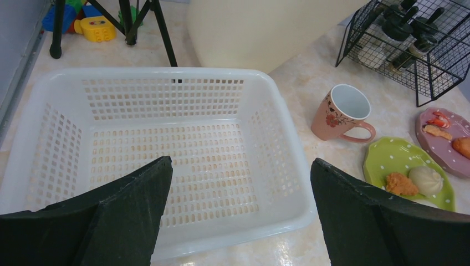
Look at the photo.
**Question:** Along the tool's pointing axis, how far past the tip is the white basket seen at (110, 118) (centimeters)? Round it.
**Answer:** 20 cm

**Question:** what's the side-to-side gap from the fingers to the white basket
Use centimeters. Round it.
**Answer:** Left 22 cm

